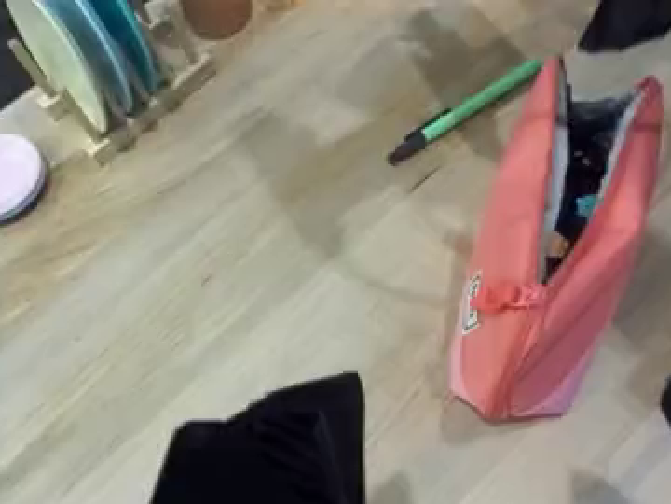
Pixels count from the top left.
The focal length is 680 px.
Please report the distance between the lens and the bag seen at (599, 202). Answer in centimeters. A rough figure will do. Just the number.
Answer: 39
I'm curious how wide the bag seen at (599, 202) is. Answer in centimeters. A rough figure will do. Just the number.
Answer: 9
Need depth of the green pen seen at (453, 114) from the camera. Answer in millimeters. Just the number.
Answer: 512
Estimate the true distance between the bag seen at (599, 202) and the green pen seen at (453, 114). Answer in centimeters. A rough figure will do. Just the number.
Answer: 17
